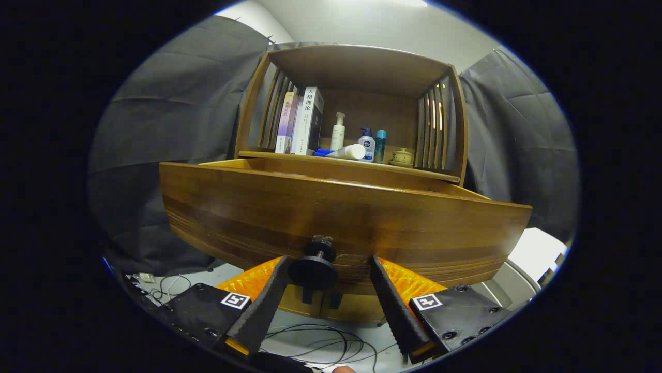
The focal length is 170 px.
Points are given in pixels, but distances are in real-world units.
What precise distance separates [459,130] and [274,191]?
1.385 ft

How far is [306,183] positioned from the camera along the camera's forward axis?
0.120 m

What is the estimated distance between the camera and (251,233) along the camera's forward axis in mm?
139

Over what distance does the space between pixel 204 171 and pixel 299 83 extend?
66.8 cm

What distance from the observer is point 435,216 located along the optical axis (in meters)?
0.117

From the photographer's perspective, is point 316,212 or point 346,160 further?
point 346,160

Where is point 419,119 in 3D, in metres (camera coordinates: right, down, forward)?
(0.347, -0.347, 0.577)

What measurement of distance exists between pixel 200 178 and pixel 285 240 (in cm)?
11.3

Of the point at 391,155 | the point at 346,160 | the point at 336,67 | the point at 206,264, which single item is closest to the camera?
the point at 346,160

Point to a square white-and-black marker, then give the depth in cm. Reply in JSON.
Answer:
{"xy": [236, 300], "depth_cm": 5.8}

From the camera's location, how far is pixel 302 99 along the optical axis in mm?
481

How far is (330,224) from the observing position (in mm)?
128

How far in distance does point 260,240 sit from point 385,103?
2.414 feet

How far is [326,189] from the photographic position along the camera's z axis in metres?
0.120

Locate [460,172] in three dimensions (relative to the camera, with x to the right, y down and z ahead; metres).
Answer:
(0.284, -0.054, 0.310)

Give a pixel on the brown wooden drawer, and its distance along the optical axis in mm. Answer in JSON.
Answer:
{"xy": [341, 217], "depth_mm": 125}

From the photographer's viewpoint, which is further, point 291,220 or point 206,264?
point 206,264

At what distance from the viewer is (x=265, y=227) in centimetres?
13.5

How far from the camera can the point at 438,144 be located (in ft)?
1.420
